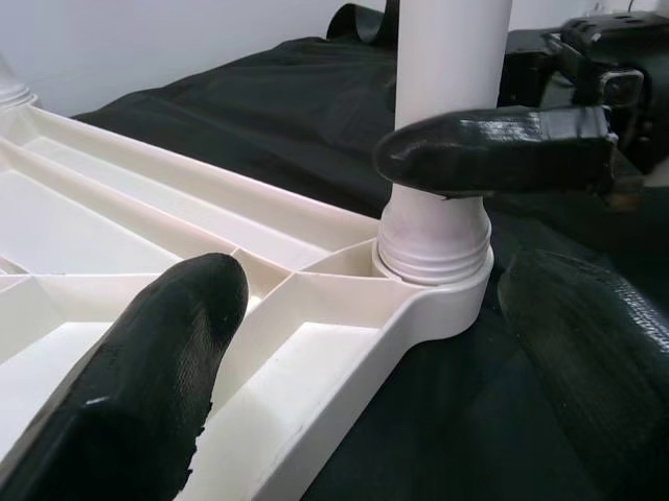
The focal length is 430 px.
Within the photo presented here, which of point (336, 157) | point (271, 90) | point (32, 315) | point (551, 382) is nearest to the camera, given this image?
point (551, 382)

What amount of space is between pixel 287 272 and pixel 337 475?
85 mm

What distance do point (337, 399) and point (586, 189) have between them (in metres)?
0.113

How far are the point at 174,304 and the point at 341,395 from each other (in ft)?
0.319

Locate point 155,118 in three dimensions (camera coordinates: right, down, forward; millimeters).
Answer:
(-184, -131, 423)

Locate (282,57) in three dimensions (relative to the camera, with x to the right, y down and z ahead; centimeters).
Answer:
(-7.5, -25.0, 55.4)

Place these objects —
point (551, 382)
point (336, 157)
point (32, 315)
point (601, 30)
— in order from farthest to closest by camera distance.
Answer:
1. point (336, 157)
2. point (32, 315)
3. point (601, 30)
4. point (551, 382)

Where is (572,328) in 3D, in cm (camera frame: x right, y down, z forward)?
(4.0, 1.4, 7.5)

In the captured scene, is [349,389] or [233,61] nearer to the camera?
[349,389]

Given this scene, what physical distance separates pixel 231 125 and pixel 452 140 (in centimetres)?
30.1

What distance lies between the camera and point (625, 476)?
0.208 feet

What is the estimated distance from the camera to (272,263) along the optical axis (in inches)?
7.87

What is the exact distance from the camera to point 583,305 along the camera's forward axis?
0.238 ft

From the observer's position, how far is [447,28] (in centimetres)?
14.0

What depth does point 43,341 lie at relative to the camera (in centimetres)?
19.3

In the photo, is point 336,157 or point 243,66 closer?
point 336,157

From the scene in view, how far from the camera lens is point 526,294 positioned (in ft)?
0.299

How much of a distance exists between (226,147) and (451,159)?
25.9cm

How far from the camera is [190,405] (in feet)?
0.232

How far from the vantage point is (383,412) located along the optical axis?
180 millimetres

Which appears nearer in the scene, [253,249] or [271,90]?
[253,249]

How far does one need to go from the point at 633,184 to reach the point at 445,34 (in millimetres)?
76

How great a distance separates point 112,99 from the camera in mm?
472
